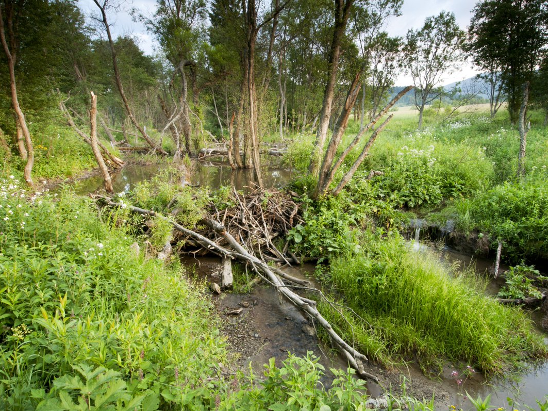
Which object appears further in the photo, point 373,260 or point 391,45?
point 391,45

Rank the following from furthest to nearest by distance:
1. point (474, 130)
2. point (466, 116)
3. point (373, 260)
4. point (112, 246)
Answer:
point (466, 116) → point (474, 130) → point (373, 260) → point (112, 246)

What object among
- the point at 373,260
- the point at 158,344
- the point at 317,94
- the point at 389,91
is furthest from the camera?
the point at 389,91

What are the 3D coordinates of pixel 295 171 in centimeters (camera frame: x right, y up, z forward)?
(86, 136, 1066)

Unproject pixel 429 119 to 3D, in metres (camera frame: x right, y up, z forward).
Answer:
(19.30, 10.64, 32.55)

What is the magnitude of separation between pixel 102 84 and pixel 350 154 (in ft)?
72.3

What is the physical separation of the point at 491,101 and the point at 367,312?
32315 mm

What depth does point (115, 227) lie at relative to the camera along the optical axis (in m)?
5.57

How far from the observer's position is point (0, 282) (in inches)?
104

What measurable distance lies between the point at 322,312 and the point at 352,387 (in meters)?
2.53

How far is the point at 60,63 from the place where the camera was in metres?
11.7

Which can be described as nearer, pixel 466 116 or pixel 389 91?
pixel 466 116

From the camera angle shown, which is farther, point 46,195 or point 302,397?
point 46,195

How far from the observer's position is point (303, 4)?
12.0 meters

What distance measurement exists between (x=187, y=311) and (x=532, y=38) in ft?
93.4

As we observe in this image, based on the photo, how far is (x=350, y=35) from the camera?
9.75 meters

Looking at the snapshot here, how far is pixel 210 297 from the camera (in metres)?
4.84

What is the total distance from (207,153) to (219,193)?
45.1 feet

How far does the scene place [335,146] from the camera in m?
6.78

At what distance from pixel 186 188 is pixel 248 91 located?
201 inches

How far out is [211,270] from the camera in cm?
602

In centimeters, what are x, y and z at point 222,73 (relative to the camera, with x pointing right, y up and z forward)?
(-328, 855, 1748)

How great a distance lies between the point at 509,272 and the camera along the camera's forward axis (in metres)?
5.07
